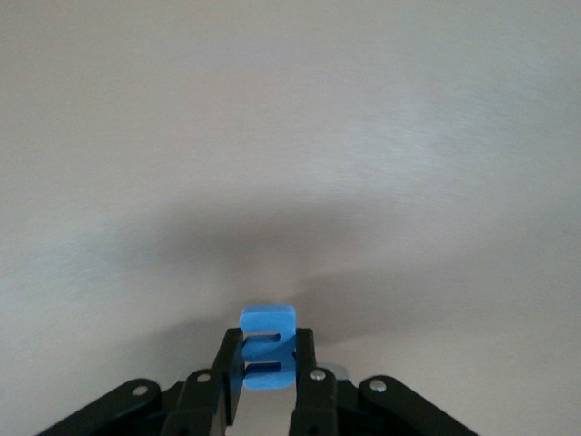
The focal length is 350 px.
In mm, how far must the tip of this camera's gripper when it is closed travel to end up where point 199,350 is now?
48

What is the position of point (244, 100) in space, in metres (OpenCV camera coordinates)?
(-0.024, -0.061, 0.179)

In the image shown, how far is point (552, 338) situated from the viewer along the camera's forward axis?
0.573ft

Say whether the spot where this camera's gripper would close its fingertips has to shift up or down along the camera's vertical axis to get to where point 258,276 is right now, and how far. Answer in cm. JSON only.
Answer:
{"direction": "up", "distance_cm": 3.0}

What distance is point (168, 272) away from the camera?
18.7 cm

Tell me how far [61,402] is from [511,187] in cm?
26.8

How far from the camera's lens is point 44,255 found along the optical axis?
192 mm

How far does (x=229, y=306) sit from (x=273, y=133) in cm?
9.3

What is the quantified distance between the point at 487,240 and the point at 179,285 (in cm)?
16.0

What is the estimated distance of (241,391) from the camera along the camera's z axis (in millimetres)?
188

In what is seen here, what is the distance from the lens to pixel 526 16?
16.6 cm

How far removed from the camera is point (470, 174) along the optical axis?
17.3 centimetres

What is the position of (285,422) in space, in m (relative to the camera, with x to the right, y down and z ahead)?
(-0.004, 0.109, 0.188)

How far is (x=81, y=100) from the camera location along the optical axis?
185 millimetres

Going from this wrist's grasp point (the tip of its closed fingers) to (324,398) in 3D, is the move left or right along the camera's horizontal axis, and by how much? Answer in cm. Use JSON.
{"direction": "right", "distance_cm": 2.0}

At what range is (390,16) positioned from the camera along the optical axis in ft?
0.560

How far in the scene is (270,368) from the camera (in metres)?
0.147

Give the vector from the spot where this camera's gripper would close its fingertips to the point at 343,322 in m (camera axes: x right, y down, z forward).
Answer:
(0.037, -0.006, 0.018)

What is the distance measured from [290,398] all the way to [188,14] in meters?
0.207

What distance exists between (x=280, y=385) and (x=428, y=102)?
149 mm

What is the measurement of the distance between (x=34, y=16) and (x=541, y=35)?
25.6cm

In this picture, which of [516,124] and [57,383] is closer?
[516,124]

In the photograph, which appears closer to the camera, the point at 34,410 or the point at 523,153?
the point at 523,153

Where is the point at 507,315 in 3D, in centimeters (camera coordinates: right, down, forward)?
(10.9, 4.8, 17.6)
